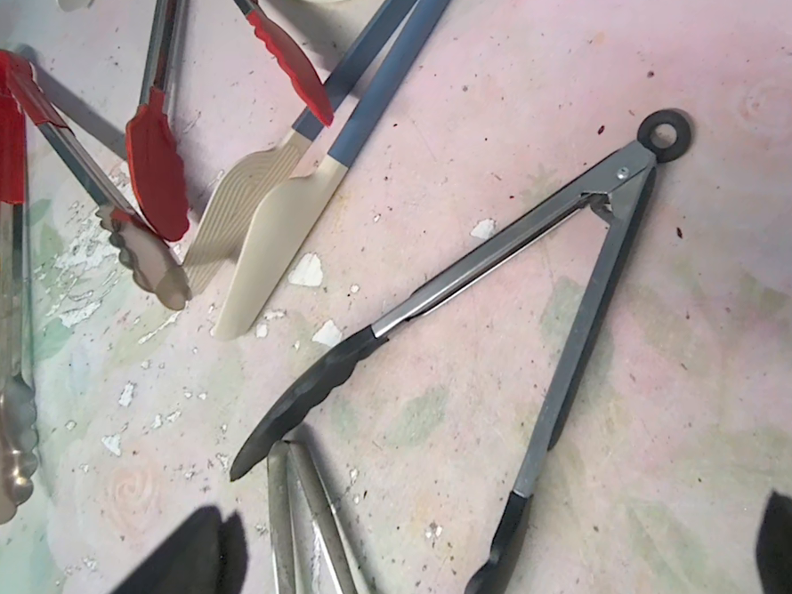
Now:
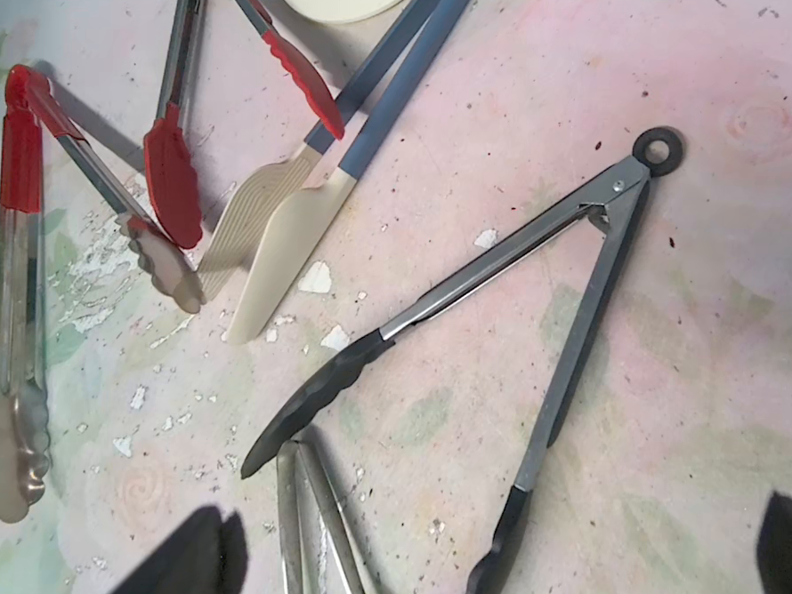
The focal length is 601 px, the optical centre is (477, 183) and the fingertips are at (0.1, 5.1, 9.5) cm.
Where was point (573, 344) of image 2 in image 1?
[575, 341]
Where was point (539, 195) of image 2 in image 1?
[539, 182]
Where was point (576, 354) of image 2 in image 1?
[578, 351]
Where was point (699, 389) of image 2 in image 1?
[708, 389]
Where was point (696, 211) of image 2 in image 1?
[705, 199]
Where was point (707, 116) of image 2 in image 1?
[717, 97]
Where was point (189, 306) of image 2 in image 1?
[172, 302]
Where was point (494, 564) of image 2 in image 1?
[492, 572]
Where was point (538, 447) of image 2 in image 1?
[539, 449]
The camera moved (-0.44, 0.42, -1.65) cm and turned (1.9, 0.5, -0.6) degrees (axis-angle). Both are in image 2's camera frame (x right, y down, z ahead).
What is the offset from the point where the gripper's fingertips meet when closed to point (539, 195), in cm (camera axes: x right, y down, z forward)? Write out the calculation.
Match in image 1: (539, 182)
Lens distortion: small
With the camera's turn undone = (539, 182) rotated by (-1.9, -0.5, 0.6) degrees = (534, 203)
Disparity in y = 203 − 195 = 8 px, too small to triangulate
Depth ≈ 31.3 cm
Right of the camera = (x − centre x) × depth / focal length = (539 − 477) × 31.3 / 601 = 3.2 cm
Down from the camera = (y − centre y) × depth / focal length = (195 − 183) × 31.3 / 601 = 0.6 cm
From the fingertips = (right, down, depth) − fingertips = (3.2, 0.6, 31.3) − (0.1, 5.1, 9.5) = (3.1, -4.5, 21.8) cm
Between the fingers? no
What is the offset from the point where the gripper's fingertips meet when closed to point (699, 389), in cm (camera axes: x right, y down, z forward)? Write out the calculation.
Match in image 1: (708, 389)
Lens distortion: small
With the camera's turn undone = (708, 389) rotated by (-1.9, -0.5, 0.6) degrees = (702, 413)
Disparity in y = 413 − 389 = 24 px
Pixels from centre = 413 − 183 = 230 px
Depth = (focal length × move down − pixels from centre × move ahead) / disparity = (601 × 0.42 − 230 × (-1.65)) / 24 = (252.42 − (-379.5)) / 24 = 631.92 / 24 = 26.3 cm
Right of the camera ≈ 9.7 cm
Down from the camera ≈ 8.4 cm
From the fingertips = (right, down, depth) − fingertips = (9.7, 8.4, 26.3) − (0.1, 5.1, 9.5) = (9.6, 3.3, 16.8) cm
Between the fingers? no
